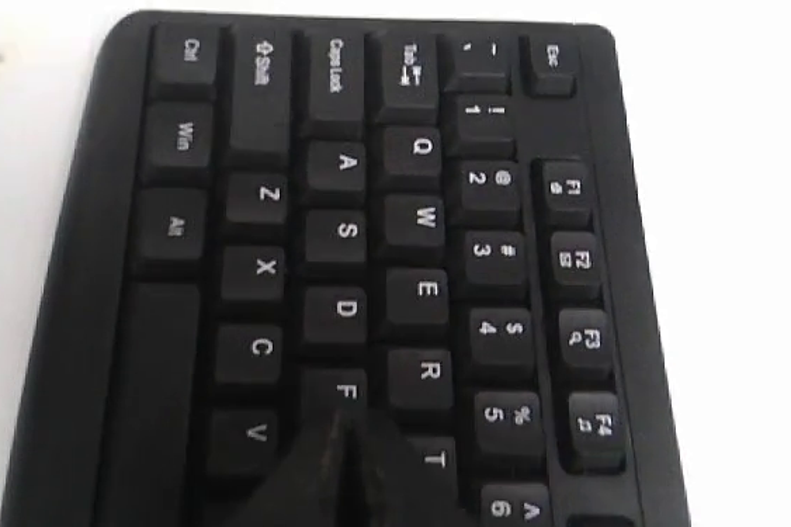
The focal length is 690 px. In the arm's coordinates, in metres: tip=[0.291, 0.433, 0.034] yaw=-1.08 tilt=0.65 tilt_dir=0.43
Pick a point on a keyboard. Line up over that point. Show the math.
Keyboard: pixel (323, 215)
Going straight down, the gripper lands at: (338, 498)
Error right in the image: about -0.004 m
Error up in the image: about 0.066 m
Image right, in the arm's axes = (cos(yaw), sin(yaw)) = (cos(-1.08), sin(-1.08)) = (0.471, -0.882)
Image up, in the arm's axes = (-sin(yaw), cos(yaw)) = (0.882, 0.471)
Move = error right * image right + error up * image up = -0.004 * (0.471, -0.882) + 0.066 * (0.882, 0.471) = (0.056, 0.035) m
Goal = tip + move = (0.291, 0.433) + (0.056, 0.035) = (0.347, 0.468) m
Distance to move = sqrt(0.056^2 + 0.035^2) = 0.066 m
Lined up before the move (within 0.02 m)? 0.066 >= 0.02, so no
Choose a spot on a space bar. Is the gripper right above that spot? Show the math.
Space bar: pixel (146, 437)
Going straight down, the gripper lands at: (338, 498)
Error right in the image: about -0.041 m
Error up in the image: about 0.012 m
Image right, in the arm's axes = (cos(yaw), sin(yaw)) = (cos(-1.08), sin(-1.08)) = (0.471, -0.882)
Image up, in the arm's axes = (-sin(yaw), cos(yaw)) = (0.882, 0.471)
Move = error right * image right + error up * image up = -0.041 * (0.471, -0.882) + 0.012 * (0.882, 0.471) = (-0.009, 0.042) m
Goal = tip + move = (0.291, 0.433) + (-0.009, 0.042) = (0.282, 0.475) m
Distance to move = sqrt((-0.009)^2 + 0.042^2) = 0.043 m
Lined up (within 0.02 m)? 0.043 >= 0.02, so no
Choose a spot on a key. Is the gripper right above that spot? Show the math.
Key: pixel (262, 69)
Going straight down, the gripper lands at: (338, 498)
Error right in the image: about -0.021 m
Error up in the image: about 0.107 m
Image right, in the arm's axes = (cos(yaw), sin(yaw)) = (cos(-1.08), sin(-1.08)) = (0.471, -0.882)
Image up, in the arm's axes = (-sin(yaw), cos(yaw)) = (0.882, 0.471)
Move = error right * image right + error up * image up = -0.021 * (0.471, -0.882) + 0.107 * (0.882, 0.471) = (0.084, 0.069) m
Goal = tip + move = (0.291, 0.433) + (0.084, 0.069) = (0.375, 0.502) m
Distance to move = sqrt(0.084^2 + 0.069^2) = 0.109 m
Lined up (within 0.02 m)? 0.109 >= 0.02, so no
